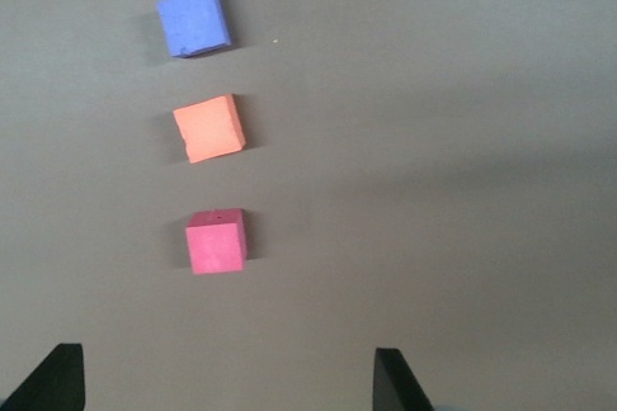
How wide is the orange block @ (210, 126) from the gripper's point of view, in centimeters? 6.6 centimeters
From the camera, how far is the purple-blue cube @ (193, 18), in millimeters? 518 millimeters
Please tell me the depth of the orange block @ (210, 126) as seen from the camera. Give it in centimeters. 55.2 centimeters
